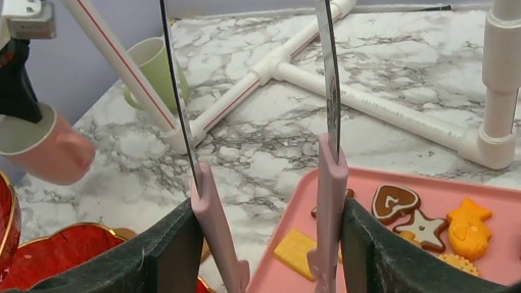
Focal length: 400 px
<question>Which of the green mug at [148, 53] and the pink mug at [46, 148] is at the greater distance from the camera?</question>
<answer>The green mug, it's more distant.</answer>
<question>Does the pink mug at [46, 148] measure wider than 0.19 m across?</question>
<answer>No</answer>
